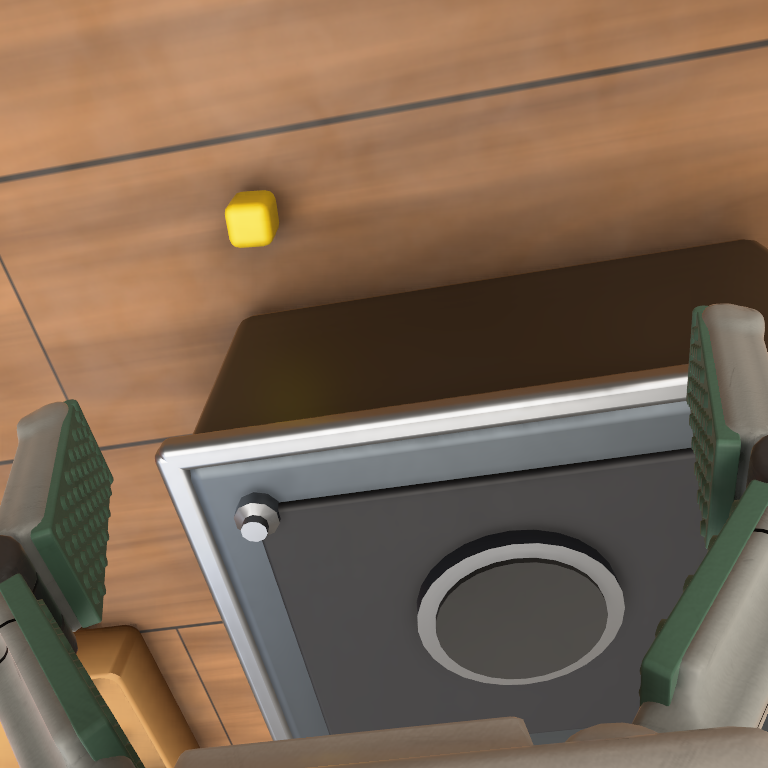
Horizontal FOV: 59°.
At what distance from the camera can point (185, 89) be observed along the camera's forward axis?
249 millimetres

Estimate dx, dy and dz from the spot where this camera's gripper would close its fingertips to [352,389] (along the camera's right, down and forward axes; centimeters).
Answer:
(-1.0, -0.1, 6.2)

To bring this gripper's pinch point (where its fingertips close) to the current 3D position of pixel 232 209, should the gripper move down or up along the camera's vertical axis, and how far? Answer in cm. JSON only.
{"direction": "up", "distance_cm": 6.7}

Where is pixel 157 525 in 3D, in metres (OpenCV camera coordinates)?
(-0.119, 0.075, 0.356)

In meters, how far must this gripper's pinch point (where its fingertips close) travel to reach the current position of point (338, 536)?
0.071

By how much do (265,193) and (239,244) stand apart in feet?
0.077

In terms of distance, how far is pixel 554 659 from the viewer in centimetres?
23.0

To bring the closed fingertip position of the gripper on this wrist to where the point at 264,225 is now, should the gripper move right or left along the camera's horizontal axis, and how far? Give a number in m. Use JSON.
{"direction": "left", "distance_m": 0.044}

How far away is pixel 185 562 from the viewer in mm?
370

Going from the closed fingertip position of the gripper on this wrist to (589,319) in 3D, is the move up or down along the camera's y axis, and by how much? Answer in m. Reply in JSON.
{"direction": "up", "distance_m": 0.026}

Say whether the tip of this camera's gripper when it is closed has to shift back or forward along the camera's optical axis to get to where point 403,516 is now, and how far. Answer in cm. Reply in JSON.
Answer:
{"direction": "forward", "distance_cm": 5.0}

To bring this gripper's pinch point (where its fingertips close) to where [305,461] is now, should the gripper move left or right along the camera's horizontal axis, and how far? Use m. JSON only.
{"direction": "left", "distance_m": 0.023}

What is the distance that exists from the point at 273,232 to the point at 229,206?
0.060ft

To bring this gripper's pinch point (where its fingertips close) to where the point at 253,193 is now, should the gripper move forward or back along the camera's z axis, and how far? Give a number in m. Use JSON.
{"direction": "forward", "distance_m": 0.102}

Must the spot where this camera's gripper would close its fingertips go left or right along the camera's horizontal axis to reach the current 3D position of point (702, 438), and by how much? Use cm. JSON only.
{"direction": "right", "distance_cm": 5.7}

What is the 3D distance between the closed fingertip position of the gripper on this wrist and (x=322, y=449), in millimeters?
47

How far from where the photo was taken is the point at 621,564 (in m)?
0.219

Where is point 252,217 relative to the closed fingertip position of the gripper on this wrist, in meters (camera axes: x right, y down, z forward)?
(-0.048, -0.064, 0.090)

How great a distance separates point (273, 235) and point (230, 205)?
0.74 inches

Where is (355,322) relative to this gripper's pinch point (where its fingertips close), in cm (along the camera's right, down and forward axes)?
(-1.1, -2.7, 10.6)
